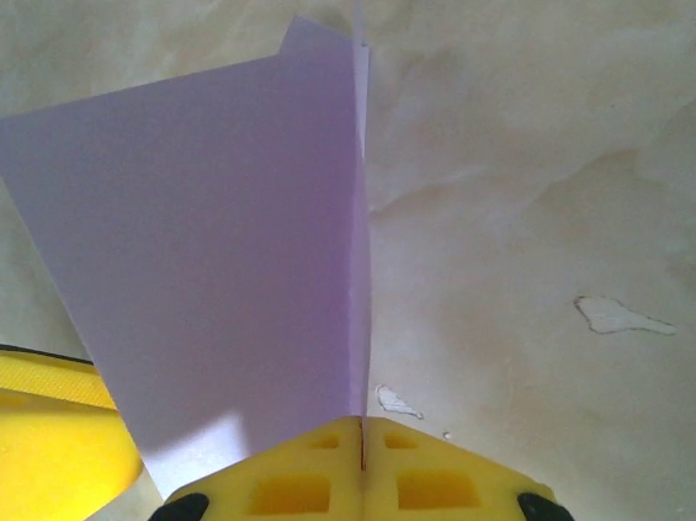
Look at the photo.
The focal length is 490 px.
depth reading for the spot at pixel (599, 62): 0.088 m
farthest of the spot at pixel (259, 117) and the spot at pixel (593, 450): The spot at pixel (259, 117)
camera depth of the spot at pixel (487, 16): 0.099 m
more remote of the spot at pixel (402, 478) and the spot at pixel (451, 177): The spot at pixel (451, 177)
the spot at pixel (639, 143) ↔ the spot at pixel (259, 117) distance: 0.083 m
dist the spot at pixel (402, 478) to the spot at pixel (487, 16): 0.090 m
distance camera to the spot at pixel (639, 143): 0.086 m
